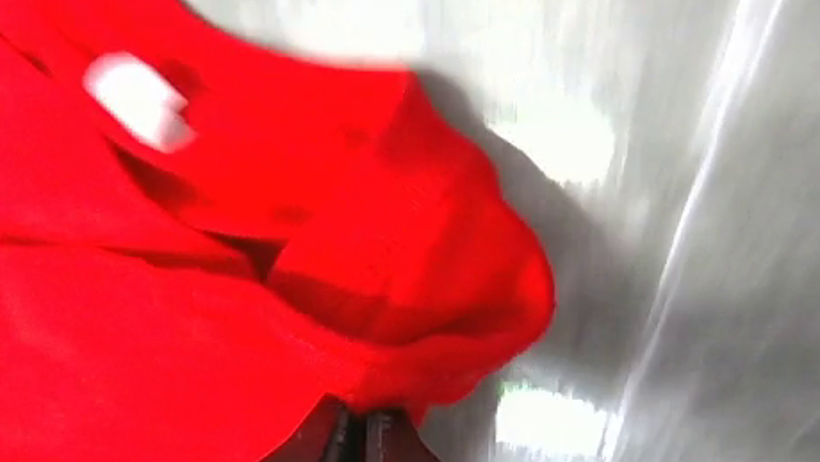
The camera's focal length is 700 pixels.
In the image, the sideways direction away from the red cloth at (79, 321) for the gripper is right.
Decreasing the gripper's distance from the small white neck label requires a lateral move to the left.
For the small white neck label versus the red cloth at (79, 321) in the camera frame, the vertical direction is up.
